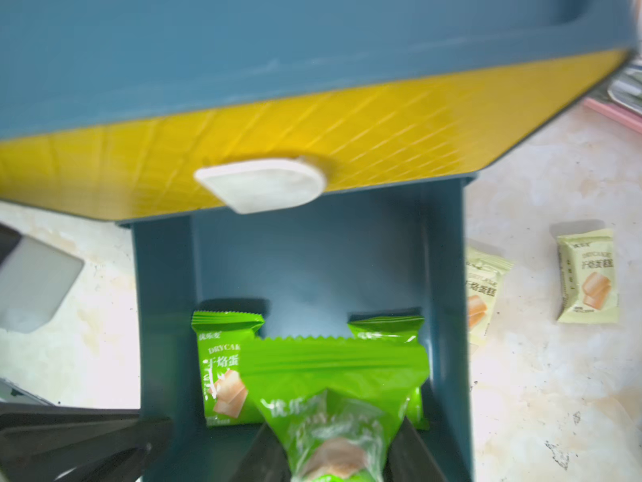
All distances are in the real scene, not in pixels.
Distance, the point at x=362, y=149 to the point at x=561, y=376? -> 0.315m
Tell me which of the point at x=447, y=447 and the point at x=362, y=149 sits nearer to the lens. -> the point at x=362, y=149
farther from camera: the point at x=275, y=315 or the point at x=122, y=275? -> the point at x=122, y=275
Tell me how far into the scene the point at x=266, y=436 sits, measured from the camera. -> 0.075m
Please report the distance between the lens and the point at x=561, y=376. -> 0.245m
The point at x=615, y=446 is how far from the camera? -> 0.234m
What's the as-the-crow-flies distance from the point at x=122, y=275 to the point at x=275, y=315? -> 0.204m
